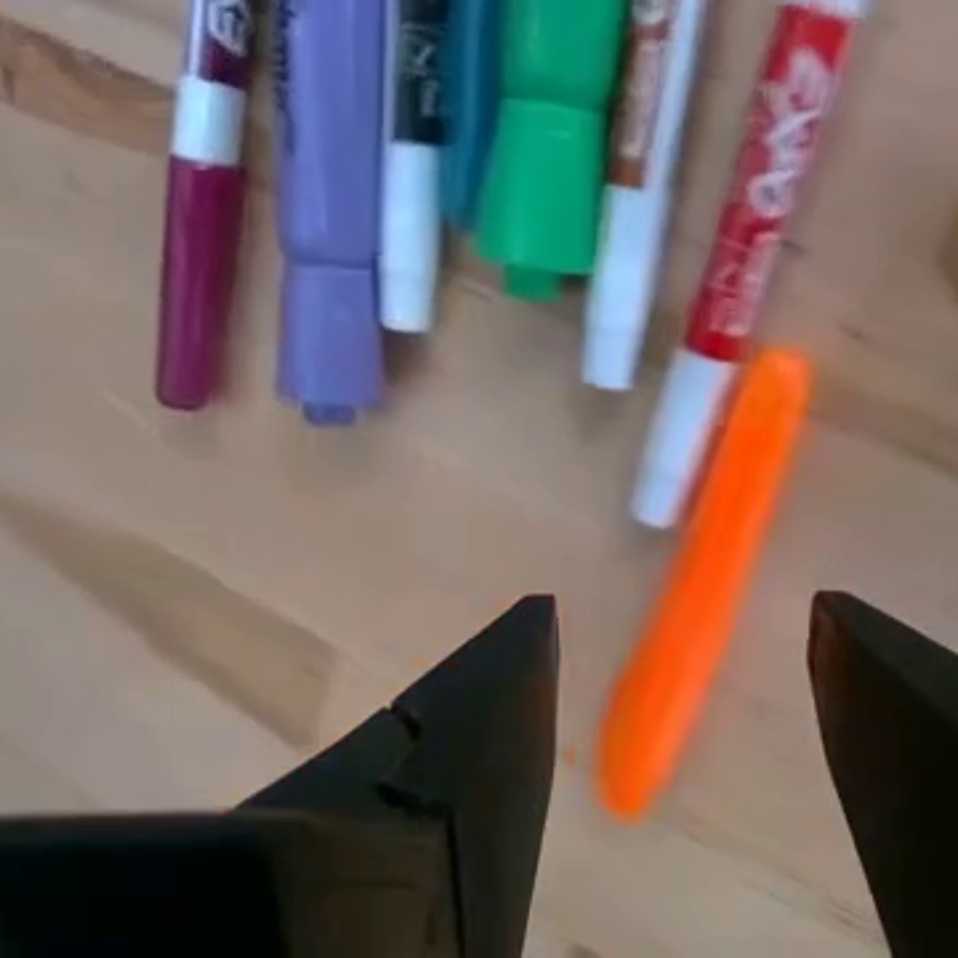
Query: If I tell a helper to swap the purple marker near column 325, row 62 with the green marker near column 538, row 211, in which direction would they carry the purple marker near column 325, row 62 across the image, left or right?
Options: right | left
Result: right
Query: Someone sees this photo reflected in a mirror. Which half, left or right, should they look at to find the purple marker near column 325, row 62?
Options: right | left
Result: right
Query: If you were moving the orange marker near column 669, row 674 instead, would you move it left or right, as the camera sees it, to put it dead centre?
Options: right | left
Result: left
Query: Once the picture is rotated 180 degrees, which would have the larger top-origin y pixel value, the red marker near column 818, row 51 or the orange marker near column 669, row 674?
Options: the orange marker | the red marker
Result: the red marker
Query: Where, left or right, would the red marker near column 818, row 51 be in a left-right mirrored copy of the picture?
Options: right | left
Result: left
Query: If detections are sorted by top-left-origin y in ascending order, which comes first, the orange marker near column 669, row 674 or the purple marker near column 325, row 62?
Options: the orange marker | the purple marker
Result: the purple marker
